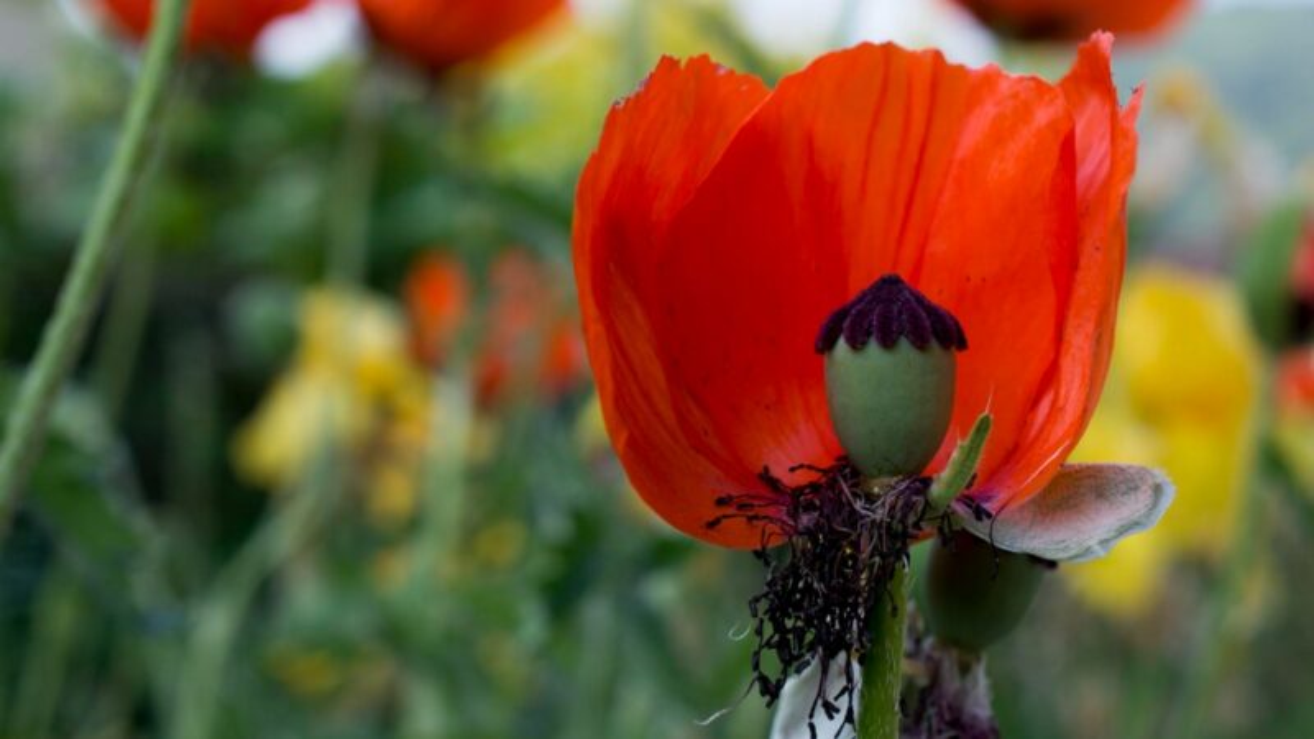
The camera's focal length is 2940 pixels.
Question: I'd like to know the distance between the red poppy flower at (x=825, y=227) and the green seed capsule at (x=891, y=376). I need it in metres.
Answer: 0.039 metres

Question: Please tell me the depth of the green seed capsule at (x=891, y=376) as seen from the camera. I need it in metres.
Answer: 0.417 metres

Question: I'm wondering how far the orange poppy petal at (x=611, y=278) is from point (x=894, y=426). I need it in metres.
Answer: 0.048 metres

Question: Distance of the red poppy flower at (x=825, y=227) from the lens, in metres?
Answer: 0.447 metres

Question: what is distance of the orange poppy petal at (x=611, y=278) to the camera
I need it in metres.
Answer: 0.434 metres

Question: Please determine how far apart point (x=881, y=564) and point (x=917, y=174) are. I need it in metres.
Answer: 0.064 metres

